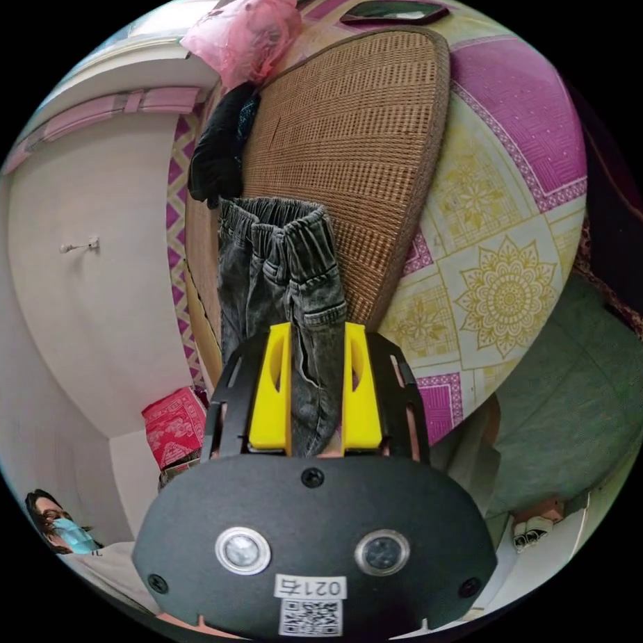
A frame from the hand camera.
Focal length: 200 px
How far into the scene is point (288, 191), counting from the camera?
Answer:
Roughly 25.5 cm.
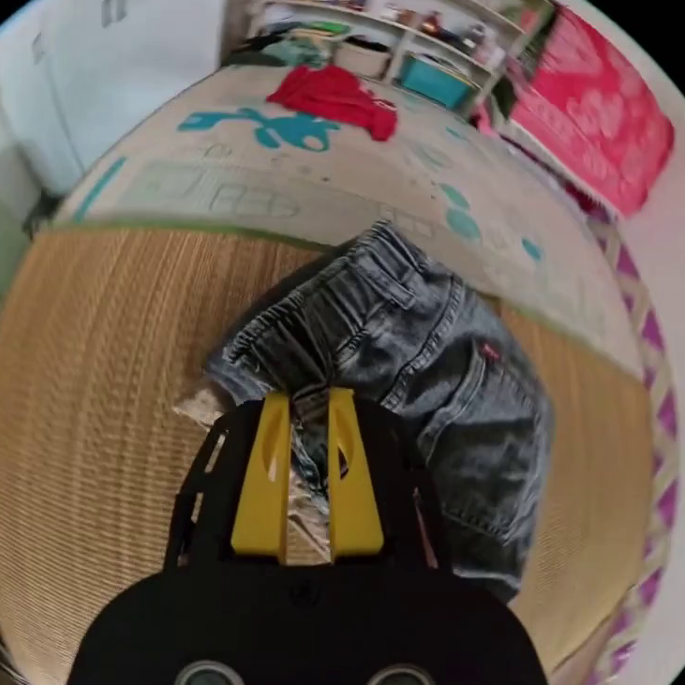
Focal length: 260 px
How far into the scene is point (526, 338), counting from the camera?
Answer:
Roughly 56.0 cm.
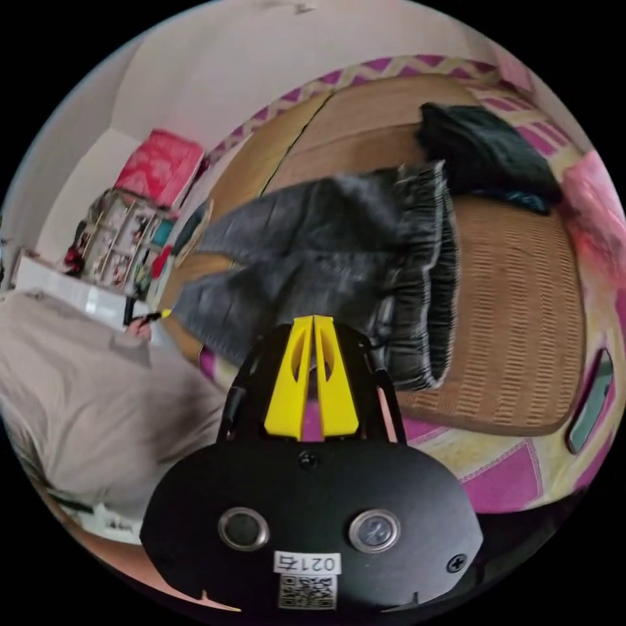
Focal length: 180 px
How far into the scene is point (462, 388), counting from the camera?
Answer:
Roughly 19.6 cm.
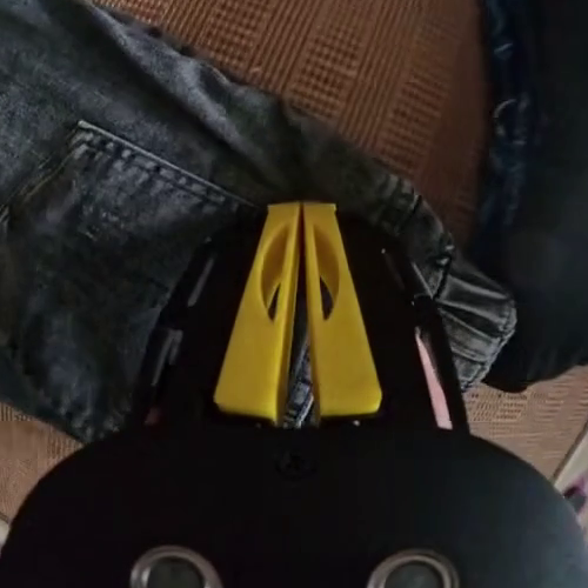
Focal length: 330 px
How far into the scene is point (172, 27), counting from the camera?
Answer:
Roughly 14.8 cm.
